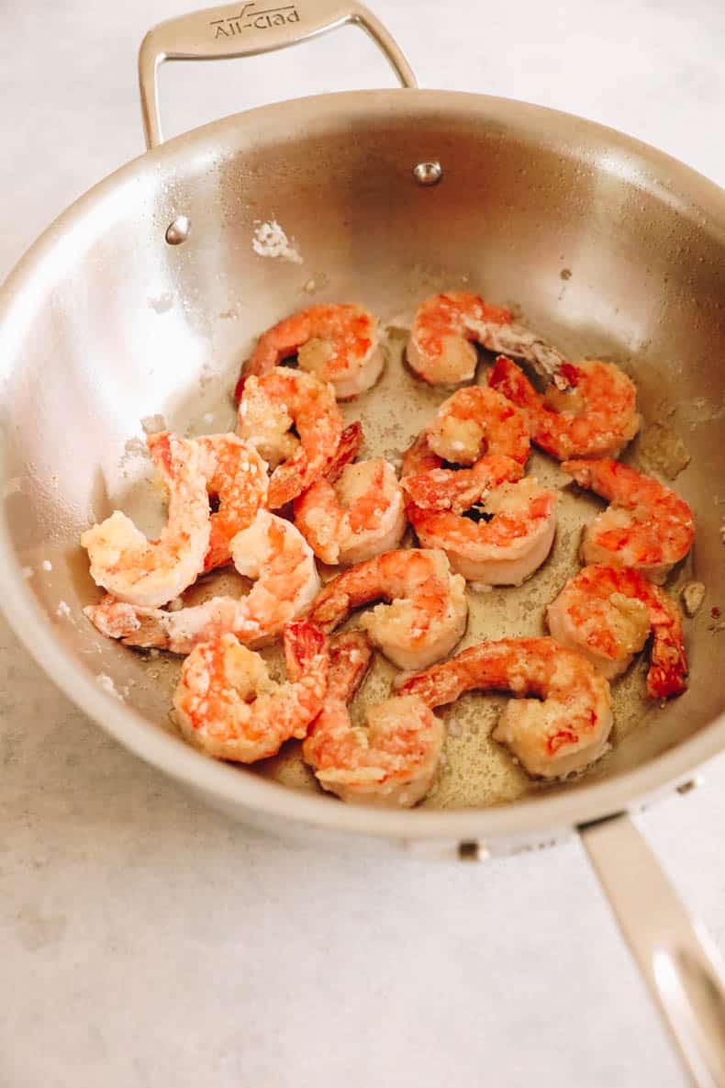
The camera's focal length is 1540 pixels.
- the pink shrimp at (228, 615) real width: 4.1 centimeters.
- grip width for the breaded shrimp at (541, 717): 4.5 centimeters.
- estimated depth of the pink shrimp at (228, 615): 61.1 centimeters.
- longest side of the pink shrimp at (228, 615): 8.8 centimeters.
